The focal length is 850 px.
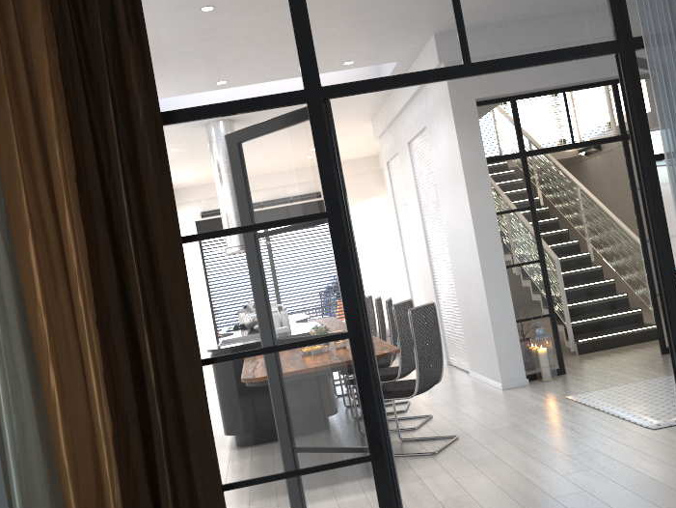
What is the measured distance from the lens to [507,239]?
815cm

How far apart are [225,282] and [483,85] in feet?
16.6

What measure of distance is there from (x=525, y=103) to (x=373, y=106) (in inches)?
126

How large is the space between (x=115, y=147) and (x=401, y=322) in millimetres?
4130

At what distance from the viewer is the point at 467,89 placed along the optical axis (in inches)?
313

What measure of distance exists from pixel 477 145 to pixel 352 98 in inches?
106

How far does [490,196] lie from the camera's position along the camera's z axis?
795 centimetres

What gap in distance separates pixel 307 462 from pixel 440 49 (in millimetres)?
1838

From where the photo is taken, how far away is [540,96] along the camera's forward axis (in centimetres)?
822

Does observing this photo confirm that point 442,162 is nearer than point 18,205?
No

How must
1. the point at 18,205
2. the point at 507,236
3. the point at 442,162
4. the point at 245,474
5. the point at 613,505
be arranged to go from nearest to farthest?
the point at 18,205 < the point at 245,474 < the point at 613,505 < the point at 507,236 < the point at 442,162

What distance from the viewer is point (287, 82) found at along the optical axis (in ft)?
11.8

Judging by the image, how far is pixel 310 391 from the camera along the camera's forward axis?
3577 mm

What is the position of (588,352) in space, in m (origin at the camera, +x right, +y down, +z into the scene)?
(2.69, 1.05, 9.17)

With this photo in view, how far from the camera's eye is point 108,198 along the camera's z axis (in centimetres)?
325

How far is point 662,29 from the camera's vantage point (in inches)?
138

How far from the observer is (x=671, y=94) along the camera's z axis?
3484 millimetres

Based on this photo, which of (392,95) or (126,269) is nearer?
(126,269)

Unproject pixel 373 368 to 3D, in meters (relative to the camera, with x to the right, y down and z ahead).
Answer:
(0.15, 0.48, 3.58)

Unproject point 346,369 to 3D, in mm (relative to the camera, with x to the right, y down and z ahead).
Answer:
(37, 484, 3594)

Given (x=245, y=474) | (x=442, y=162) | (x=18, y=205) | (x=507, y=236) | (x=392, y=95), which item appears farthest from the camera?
(x=392, y=95)

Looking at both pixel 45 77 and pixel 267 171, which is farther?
pixel 267 171

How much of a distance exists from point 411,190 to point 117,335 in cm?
763
